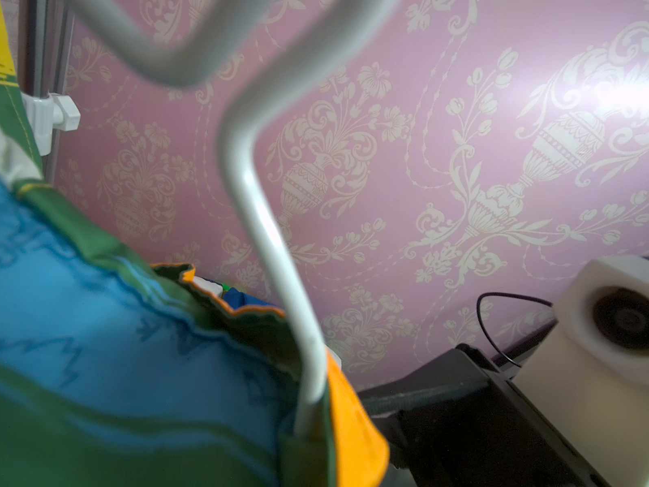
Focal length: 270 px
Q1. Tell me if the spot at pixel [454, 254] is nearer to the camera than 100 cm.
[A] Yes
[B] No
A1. A

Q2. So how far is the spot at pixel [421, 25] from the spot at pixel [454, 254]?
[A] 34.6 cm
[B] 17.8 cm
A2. A

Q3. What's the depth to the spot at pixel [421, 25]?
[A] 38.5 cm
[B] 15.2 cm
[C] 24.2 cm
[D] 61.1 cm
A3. A

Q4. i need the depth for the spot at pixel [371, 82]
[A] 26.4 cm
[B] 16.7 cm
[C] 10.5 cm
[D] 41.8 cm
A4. D

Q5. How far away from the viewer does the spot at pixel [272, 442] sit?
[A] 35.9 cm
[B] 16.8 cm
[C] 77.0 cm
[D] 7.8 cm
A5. D

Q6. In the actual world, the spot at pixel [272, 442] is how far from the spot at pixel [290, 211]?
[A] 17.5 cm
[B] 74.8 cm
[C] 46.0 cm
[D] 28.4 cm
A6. C

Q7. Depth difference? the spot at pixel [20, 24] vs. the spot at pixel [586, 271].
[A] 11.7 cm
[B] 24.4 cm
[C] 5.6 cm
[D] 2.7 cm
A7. B

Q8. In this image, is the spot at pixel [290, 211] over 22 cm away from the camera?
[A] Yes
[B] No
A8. A

